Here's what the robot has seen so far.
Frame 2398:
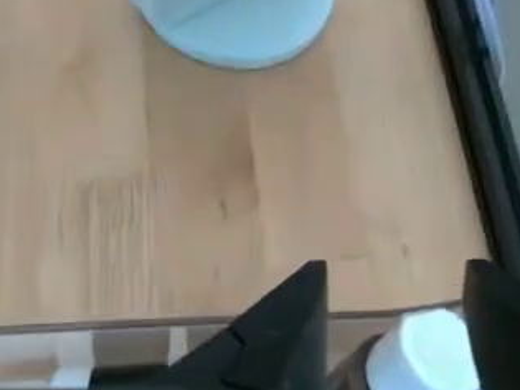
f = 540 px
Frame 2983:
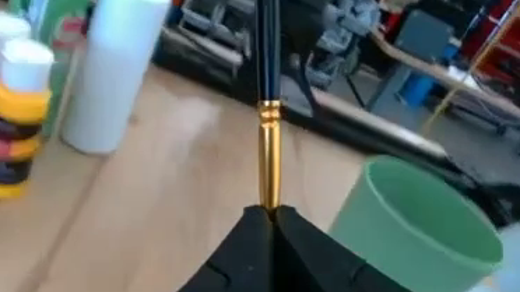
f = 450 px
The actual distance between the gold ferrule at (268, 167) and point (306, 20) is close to 45.4 centimetres.
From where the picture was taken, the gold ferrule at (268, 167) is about 11.0 centimetres away.
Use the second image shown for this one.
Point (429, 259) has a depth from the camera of 22.5 centimetres.
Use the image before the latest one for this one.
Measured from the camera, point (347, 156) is 26.7 centimetres away.
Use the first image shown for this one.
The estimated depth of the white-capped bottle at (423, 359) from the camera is 14.3 centimetres.
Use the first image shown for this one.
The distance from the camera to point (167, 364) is 22.7 centimetres.
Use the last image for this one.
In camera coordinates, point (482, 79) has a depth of 241.4 centimetres.
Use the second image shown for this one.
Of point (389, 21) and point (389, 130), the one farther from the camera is point (389, 21).
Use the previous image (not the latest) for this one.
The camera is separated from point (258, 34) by 27.1 centimetres.
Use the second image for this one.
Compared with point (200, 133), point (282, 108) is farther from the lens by 11.4 centimetres.
